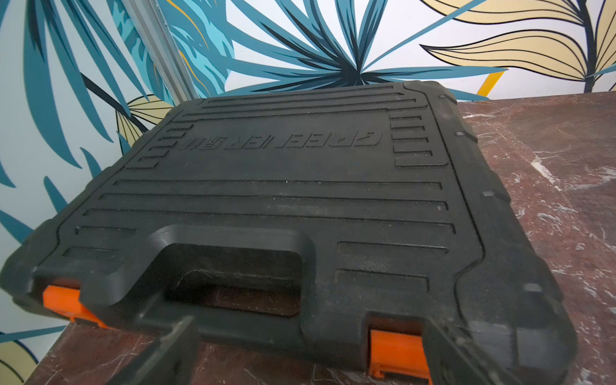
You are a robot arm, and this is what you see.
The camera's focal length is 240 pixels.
What is the depth value of pixel (191, 67), in centimeters? Leave out the unit.
42.0
what is distance between pixel (449, 67) and pixel (461, 180)
Measure in centimeters. Leave out the unit.
29.3
please estimate depth for pixel (461, 180)
Measure in centimeters. Leave out the unit.
16.1
Checking: how far is pixel (428, 326) from my camera right now, in centimeters? Leave out the unit.
8.8
How far does the camera sit from pixel (384, 262), in centimeters? Leave out the unit.
12.9
What's the range from the camera to pixel (449, 67), in centimeters? Leave out the unit.
36.5
the depth at pixel (197, 24), in centimeters? Leave out the unit.
37.2
